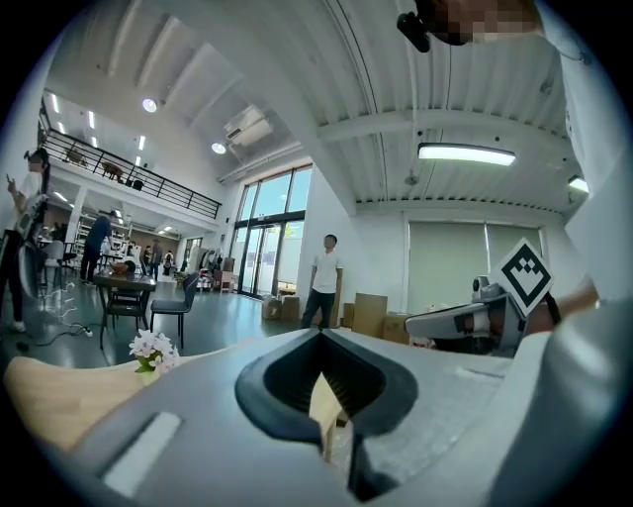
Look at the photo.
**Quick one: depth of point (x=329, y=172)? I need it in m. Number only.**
1.86

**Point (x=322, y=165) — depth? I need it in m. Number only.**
1.73

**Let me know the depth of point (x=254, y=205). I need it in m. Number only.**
4.95

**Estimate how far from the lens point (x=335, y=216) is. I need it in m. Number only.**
3.29

